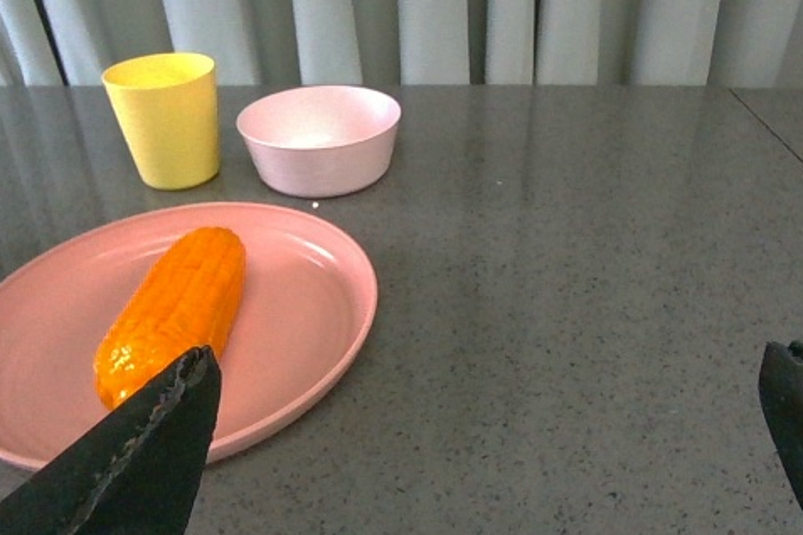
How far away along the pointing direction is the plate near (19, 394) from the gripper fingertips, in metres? ~0.150 m
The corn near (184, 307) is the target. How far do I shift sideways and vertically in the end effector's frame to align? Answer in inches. left by 4.4 in, down by 4.7 in
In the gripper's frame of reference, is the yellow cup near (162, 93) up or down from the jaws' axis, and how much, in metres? down by 0.087 m
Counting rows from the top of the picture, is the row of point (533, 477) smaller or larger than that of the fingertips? larger
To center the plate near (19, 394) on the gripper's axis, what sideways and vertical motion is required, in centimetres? left by 19.4 cm, down by 16.1 cm
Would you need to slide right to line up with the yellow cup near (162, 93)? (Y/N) N
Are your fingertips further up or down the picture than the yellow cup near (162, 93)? down
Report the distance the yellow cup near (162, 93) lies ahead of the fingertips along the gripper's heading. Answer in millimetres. ~352 mm
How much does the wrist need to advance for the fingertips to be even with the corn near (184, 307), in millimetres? ~162 mm
